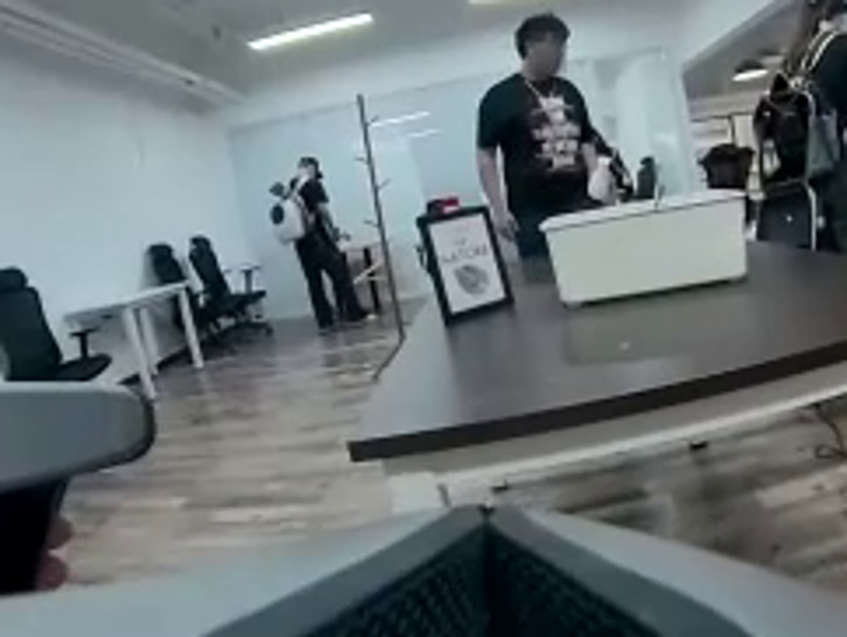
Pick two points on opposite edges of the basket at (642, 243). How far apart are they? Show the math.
Real size ~ 34.0 cm
Opposite edges: (552, 261), (749, 231)
Size in pixels = sqrt((749 - 552)**2 + (261 - 231)**2) = 199 px
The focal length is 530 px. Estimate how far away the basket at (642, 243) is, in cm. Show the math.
Distance = focal length * real size / size in pixels = 530 * 34.0 / 199 = 90.6 cm
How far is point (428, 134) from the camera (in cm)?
567.1
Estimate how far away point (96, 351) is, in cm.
345.3
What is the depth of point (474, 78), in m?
5.595
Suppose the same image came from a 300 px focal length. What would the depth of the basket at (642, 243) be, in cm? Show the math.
Distance = focal length * real size / size in pixels = 300 * 34.0 / 199 = 51.3 cm
